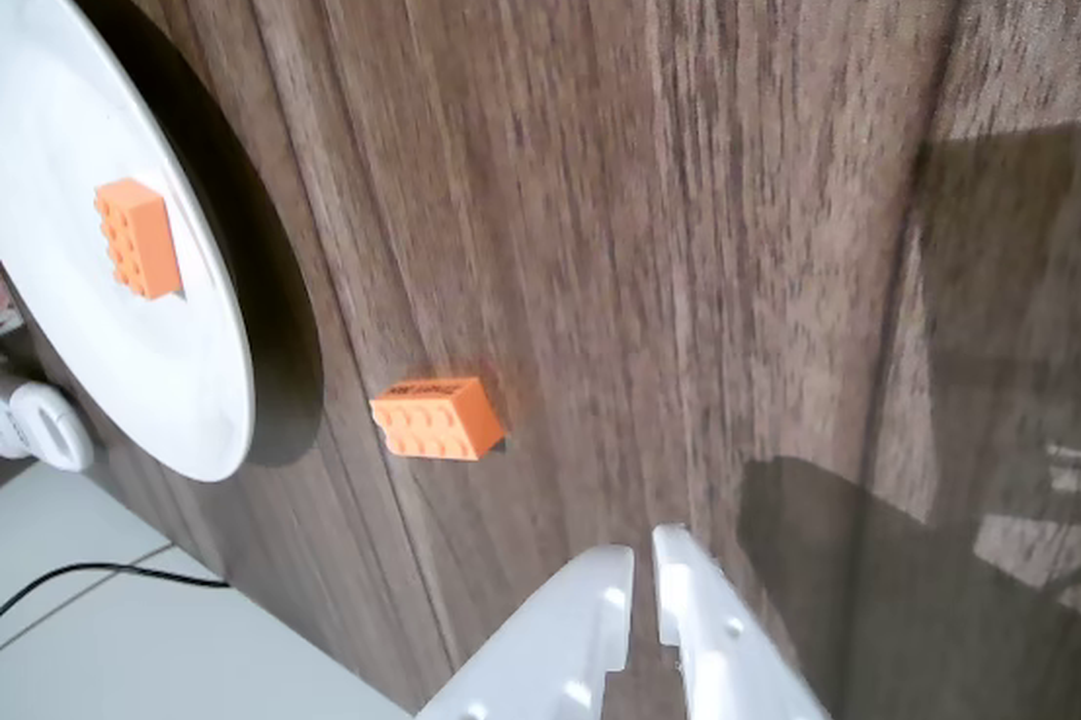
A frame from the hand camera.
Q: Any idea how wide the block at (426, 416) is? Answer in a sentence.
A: A gripper closing on the block at (426, 416) needs an opening of about 1.9 centimeters.
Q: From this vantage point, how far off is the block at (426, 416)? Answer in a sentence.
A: From the lens, the block at (426, 416) is about 16.7 centimeters away.
